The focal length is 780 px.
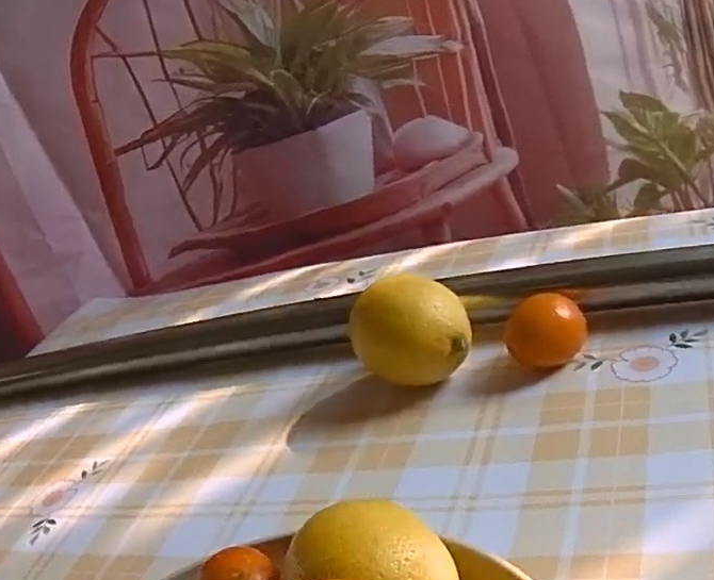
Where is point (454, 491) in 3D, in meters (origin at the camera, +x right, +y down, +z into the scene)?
(0.040, 0.082, 0.318)

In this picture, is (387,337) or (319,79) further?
(319,79)

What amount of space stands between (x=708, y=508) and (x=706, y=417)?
5.6 cm

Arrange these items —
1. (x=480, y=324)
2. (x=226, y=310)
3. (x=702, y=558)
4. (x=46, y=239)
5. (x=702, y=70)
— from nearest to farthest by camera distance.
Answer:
1. (x=702, y=558)
2. (x=480, y=324)
3. (x=226, y=310)
4. (x=46, y=239)
5. (x=702, y=70)

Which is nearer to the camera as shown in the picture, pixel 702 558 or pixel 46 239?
pixel 702 558

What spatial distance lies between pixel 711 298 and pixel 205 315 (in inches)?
14.46

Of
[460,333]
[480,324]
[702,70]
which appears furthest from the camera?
[702,70]

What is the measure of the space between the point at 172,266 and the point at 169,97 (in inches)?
6.89

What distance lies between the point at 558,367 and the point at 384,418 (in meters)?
0.09

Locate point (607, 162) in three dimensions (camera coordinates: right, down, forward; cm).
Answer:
(29.1, -15.7, 89.7)

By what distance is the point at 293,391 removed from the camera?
441mm

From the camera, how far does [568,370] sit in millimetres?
373

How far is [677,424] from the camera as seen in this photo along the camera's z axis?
311 mm

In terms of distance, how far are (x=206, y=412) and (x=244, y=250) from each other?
377 mm

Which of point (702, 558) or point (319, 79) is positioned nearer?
point (702, 558)

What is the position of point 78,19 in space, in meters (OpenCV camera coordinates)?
(-0.257, -0.267, 0.698)

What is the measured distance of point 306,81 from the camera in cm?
77.4

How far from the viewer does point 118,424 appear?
1.566 ft

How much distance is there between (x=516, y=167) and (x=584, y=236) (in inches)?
14.49

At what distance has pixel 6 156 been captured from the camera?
0.72m

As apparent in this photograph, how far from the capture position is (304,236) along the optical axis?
82.0cm

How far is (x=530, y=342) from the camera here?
1.213 feet

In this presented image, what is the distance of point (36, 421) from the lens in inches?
20.63
